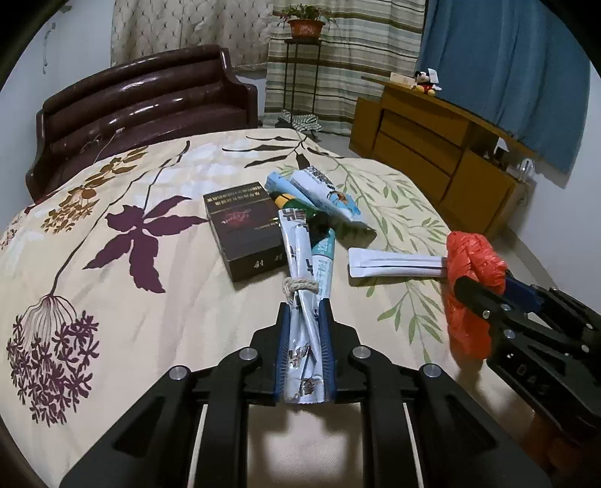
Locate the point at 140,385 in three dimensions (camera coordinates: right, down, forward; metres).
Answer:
(-0.099, 0.081, 0.095)

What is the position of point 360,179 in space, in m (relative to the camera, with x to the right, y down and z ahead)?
(0.071, -0.092, 0.273)

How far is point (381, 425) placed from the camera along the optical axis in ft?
0.150

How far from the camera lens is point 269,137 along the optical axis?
1.291 feet

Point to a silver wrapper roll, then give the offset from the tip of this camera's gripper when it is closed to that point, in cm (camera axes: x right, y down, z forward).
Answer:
(299, 240), offset (-0.3, -4.2, 0.7)

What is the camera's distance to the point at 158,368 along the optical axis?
0.107m

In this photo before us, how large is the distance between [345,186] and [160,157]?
32.8 centimetres

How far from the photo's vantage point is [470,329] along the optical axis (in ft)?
0.391

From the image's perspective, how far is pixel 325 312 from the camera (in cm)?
10.5

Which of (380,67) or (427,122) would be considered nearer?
(427,122)

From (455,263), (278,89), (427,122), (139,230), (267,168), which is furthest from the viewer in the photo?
(278,89)

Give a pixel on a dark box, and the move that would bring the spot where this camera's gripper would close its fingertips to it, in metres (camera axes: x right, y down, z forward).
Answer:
[244,229], offset (-0.042, -0.051, 0.031)

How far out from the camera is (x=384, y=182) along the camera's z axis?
274 mm

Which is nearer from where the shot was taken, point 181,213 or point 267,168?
point 181,213

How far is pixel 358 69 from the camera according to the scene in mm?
1548

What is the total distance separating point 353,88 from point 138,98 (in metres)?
1.917

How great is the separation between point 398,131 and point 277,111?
1.247 m

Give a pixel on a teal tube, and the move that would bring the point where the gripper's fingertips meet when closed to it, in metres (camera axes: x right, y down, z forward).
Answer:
(324, 259), offset (0.015, -0.030, 0.033)

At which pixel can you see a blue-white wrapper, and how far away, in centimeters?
[325, 192], 19.6 centimeters

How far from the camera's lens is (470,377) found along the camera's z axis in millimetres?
113

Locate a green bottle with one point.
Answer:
[297, 205]

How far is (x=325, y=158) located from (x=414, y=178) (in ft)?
4.188

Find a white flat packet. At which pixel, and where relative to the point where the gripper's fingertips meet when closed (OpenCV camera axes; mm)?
[394, 263], offset (70, -26, 38)
